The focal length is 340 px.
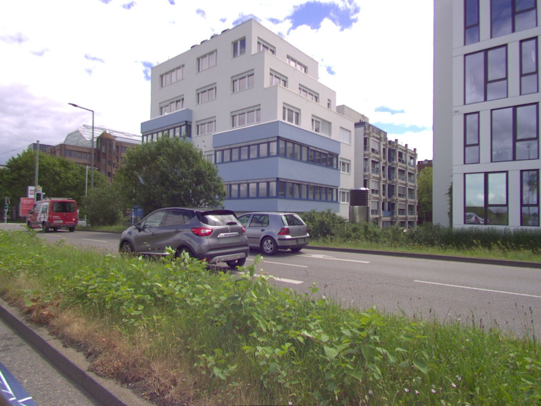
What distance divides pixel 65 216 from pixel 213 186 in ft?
35.5

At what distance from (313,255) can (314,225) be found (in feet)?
3.56

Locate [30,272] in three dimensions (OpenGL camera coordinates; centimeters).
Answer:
(-426, -120, -591)

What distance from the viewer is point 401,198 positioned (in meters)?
70.2

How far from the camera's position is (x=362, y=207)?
2281 centimetres

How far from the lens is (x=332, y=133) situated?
3928 centimetres

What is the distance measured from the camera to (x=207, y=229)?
712 cm

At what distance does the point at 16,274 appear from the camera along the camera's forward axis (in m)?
5.68

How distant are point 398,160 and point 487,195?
5424 centimetres

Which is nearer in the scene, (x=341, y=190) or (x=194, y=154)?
(x=194, y=154)

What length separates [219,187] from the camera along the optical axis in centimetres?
2041

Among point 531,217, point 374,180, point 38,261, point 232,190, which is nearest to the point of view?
point 38,261

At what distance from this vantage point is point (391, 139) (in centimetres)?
6791

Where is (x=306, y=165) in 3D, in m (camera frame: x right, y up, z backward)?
(3.52, 3.61, -33.53)

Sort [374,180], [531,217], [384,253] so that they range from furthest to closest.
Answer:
[374,180]
[531,217]
[384,253]

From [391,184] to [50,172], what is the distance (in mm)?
66412

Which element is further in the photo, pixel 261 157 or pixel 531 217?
pixel 261 157

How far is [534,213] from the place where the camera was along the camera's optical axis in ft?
59.9

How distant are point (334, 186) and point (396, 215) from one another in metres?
35.0

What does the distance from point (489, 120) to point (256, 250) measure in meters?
18.7

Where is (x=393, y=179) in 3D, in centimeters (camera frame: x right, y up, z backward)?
(2441, 458, -6735)

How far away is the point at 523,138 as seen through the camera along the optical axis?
61.0 feet

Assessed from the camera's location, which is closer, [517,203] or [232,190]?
[517,203]
